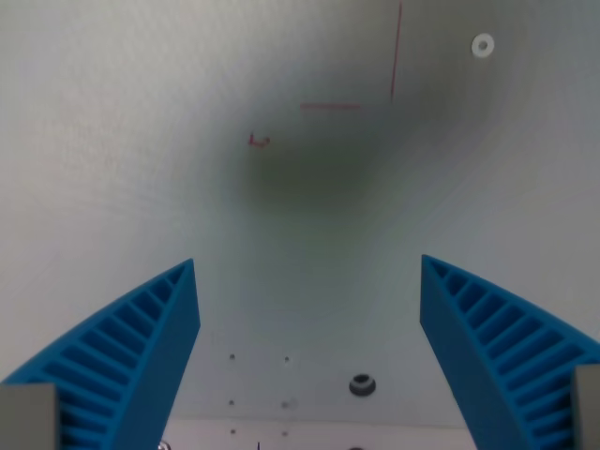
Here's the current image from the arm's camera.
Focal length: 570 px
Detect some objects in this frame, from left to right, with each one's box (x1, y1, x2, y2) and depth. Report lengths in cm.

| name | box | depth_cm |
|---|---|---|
| black rubber grommet | [349, 374, 376, 398] | 38.0 |
| white washer | [472, 34, 495, 58] | 30.1 |

